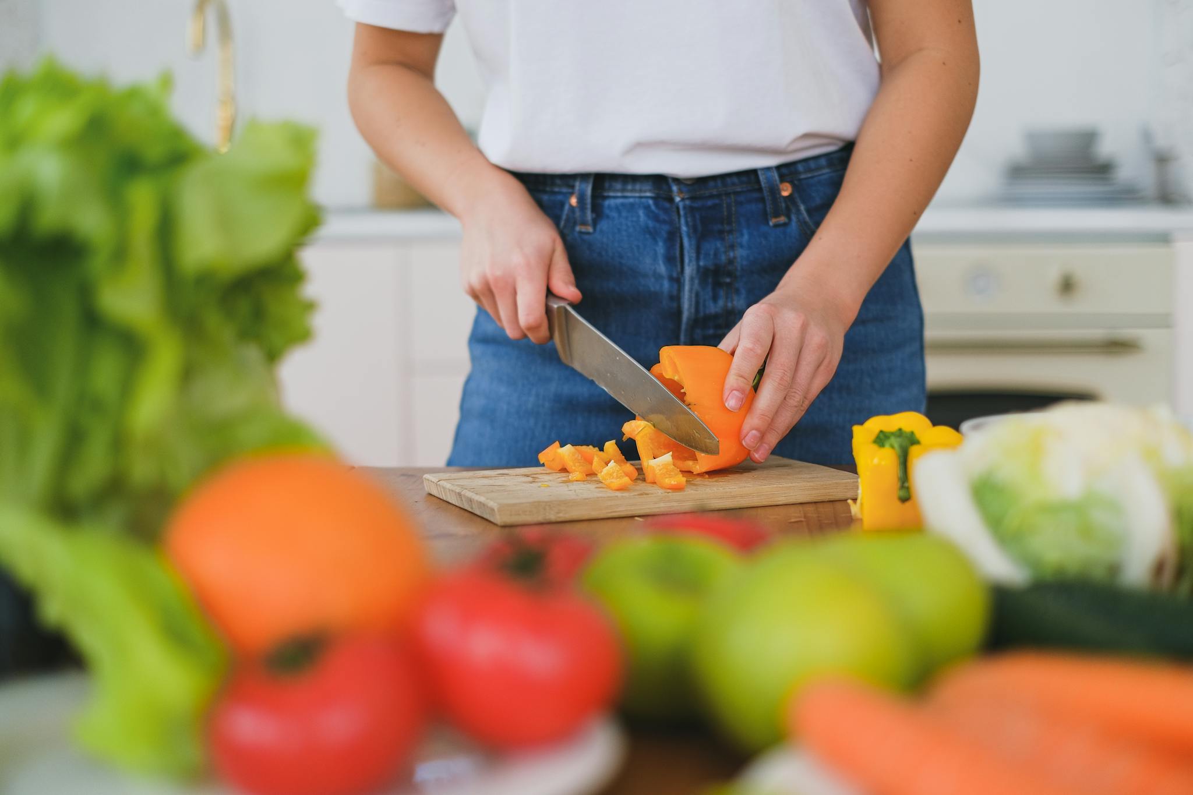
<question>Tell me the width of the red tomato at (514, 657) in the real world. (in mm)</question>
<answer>approximately 69 millimeters</answer>
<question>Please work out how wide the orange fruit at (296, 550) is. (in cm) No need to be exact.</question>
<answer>approximately 9 centimeters</answer>
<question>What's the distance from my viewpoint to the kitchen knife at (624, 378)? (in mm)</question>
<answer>approximately 1253 millimeters</answer>
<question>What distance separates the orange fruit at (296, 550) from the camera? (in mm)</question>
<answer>approximately 562 millimeters</answer>
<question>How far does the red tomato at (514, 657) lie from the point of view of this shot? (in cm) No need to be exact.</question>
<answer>approximately 53 centimeters</answer>
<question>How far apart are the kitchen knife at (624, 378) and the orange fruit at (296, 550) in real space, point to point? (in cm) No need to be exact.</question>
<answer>approximately 70 centimeters</answer>
